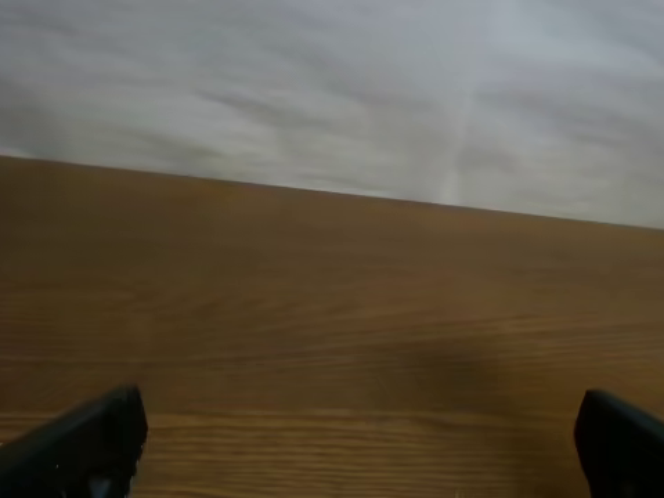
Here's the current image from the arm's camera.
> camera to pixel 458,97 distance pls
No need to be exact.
599mm.
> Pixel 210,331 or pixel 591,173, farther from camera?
Pixel 591,173.
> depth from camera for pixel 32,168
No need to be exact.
577mm.
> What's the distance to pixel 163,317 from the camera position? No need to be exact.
376mm.
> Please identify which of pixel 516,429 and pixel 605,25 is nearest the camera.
Pixel 516,429.
